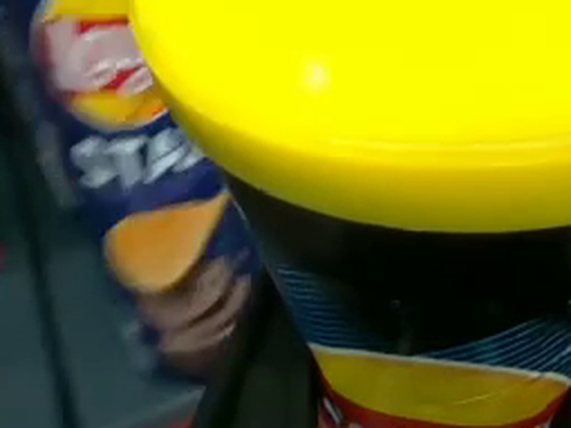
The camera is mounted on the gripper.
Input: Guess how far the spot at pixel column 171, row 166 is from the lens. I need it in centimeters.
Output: 25.6 centimeters
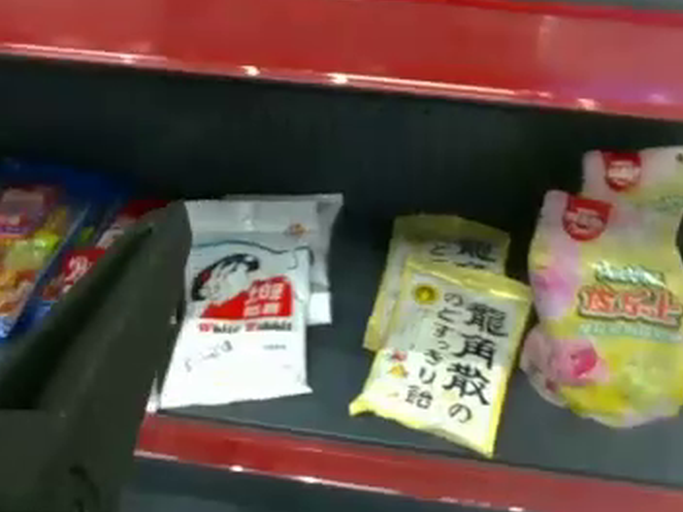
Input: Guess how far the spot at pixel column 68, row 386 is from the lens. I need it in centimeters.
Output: 8.3 centimeters
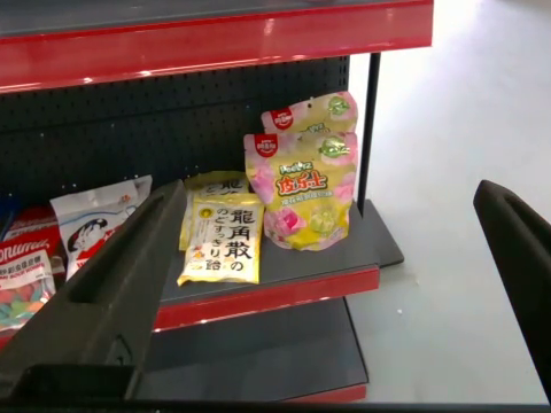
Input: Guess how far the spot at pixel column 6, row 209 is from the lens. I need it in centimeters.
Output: 76.0 centimeters
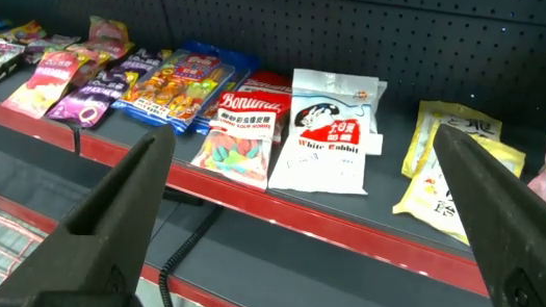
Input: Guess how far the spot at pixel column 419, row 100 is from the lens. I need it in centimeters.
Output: 62.6 centimeters
